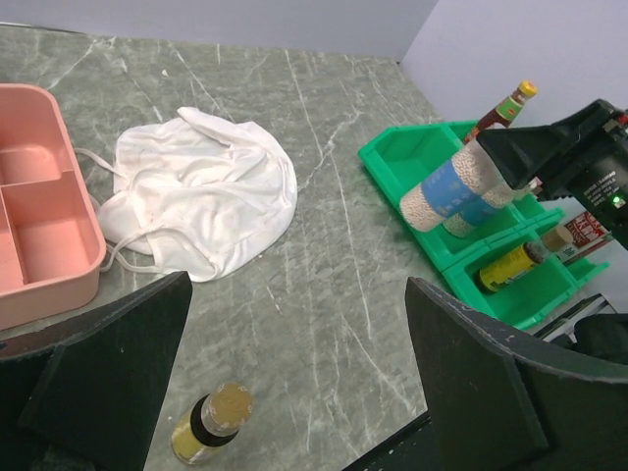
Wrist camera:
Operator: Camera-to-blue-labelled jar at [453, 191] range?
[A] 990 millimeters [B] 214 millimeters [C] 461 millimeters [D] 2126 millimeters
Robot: C
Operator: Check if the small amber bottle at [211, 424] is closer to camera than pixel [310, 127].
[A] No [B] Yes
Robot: B
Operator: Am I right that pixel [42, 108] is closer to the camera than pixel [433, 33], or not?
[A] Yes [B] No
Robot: A
